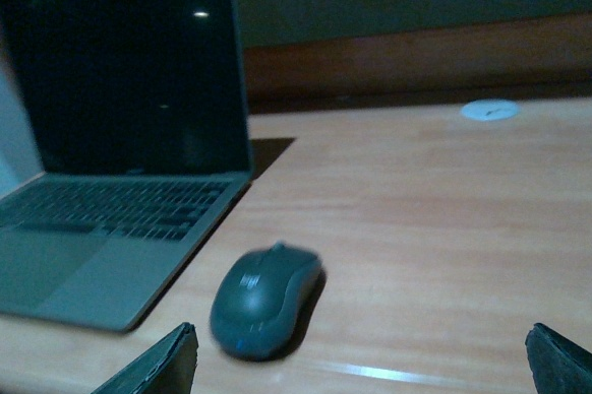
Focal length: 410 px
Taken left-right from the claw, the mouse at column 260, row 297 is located 4.6 centimeters left.
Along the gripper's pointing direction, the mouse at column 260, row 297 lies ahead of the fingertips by 11.2 centimeters.
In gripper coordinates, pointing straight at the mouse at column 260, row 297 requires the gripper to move down.
